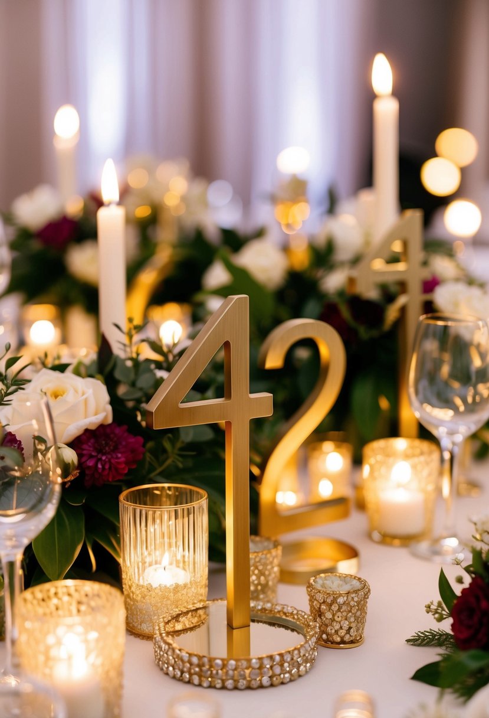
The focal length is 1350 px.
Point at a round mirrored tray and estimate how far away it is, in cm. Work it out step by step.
Pixel: (238, 648)
Edge pixels: (155, 649), (315, 645)
Apparent size = √((315 - 155)² + (649 - 645)²) = 160 px
Physical size ≈ 13.2 cm
Distance = focal length · physical size / apparent size = 1350 · 13.2 / 160 = 111.4 cm
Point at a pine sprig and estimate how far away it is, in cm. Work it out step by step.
Pixel: (432, 638)
Edge pixels: (406, 638), (454, 640)
Apparent size = √((454 - 406)² + (640 - 638)²) = 48 px
Physical size ≈ 4.0 cm
Distance = focal length · physical size / apparent size = 1350 · 4.0 / 48 = 112.5 cm
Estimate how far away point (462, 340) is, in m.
1.322
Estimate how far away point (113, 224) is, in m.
1.408
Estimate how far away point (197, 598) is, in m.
1.178
